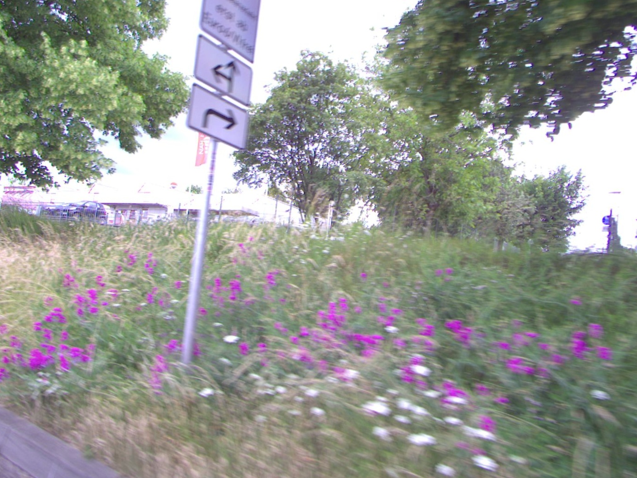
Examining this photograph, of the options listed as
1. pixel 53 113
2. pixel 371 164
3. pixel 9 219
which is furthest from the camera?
pixel 371 164

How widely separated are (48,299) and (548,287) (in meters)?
5.53

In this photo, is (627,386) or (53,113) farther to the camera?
(53,113)

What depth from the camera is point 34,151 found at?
26.9 feet

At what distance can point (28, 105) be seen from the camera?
8766 mm

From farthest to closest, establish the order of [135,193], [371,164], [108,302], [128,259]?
[135,193] > [371,164] > [128,259] > [108,302]

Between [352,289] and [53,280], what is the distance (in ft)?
11.6

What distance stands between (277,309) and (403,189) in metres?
15.4

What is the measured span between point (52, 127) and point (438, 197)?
1453 cm

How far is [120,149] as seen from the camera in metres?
14.2

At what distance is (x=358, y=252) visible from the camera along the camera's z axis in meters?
7.08

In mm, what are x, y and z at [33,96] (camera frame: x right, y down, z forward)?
(-5434, -2615, 8664)

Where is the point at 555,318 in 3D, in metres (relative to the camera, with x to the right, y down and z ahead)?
(2.28, 0.74, 4.43)

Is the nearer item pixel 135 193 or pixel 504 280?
pixel 504 280

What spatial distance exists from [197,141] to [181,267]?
23.6m

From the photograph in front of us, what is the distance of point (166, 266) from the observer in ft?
18.5

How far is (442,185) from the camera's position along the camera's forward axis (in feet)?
62.3

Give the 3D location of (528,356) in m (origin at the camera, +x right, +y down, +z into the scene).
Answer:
(1.53, 0.83, 3.35)

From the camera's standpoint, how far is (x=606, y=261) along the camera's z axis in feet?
19.8

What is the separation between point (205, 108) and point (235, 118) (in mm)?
289

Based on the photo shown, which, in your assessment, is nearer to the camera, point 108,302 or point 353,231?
point 108,302

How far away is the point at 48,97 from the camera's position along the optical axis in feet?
28.4

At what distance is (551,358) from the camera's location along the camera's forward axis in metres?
3.57
